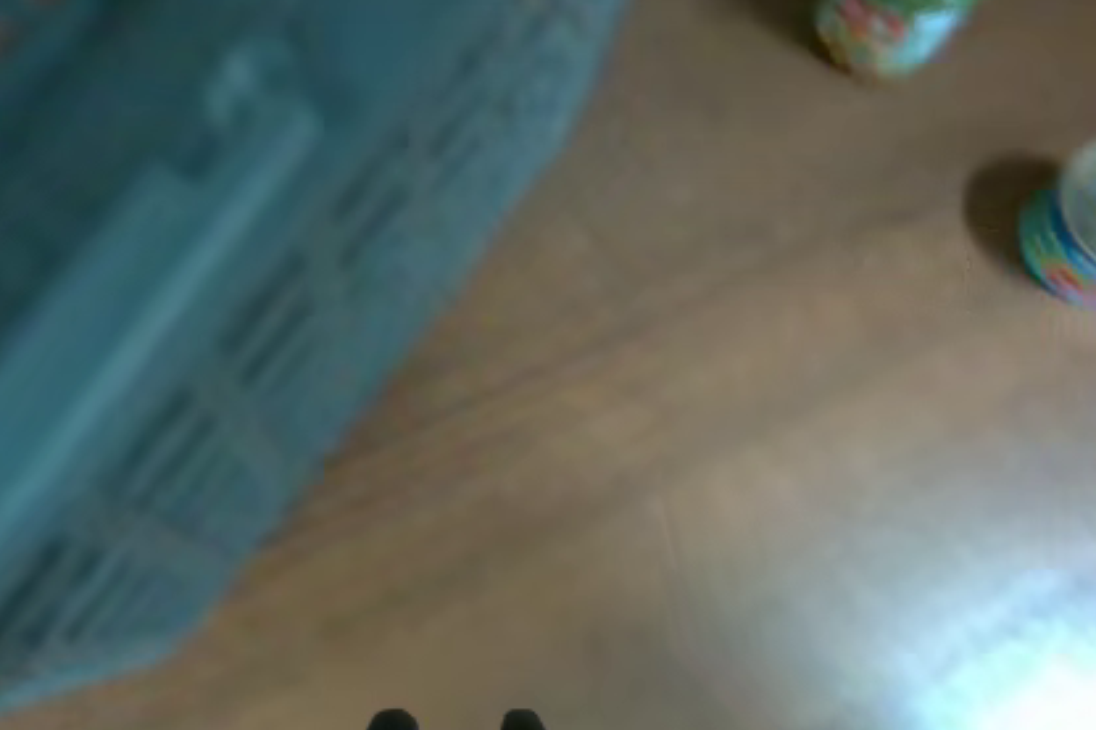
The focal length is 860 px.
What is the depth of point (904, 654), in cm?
37.9
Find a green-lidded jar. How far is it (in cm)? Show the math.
Position in the image: (889, 19)
Edge pixels: (818, 28), (957, 28)
Span in the image = 957 − 818 = 139 px
True span ≈ 6.7 cm
Depth = focal length × true span ÷ span in the image = 860 × 6.7 ÷ 139 = 41.5 cm
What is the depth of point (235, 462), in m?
0.252
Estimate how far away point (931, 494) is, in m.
0.400
